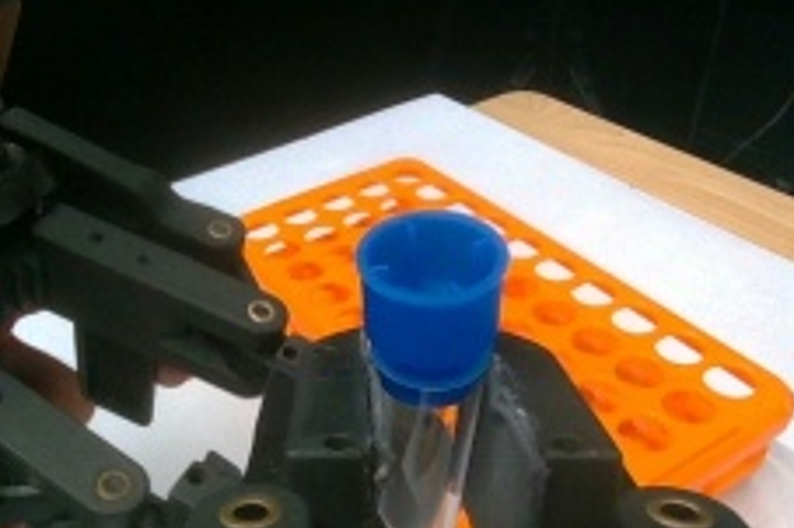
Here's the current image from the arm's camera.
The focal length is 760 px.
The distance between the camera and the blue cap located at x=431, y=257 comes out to 8 centimeters.
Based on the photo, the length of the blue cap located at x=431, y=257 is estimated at 2 centimeters.
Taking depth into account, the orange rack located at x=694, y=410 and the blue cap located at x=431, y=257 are 23 centimeters apart.
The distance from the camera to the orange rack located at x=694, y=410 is 27 centimeters.
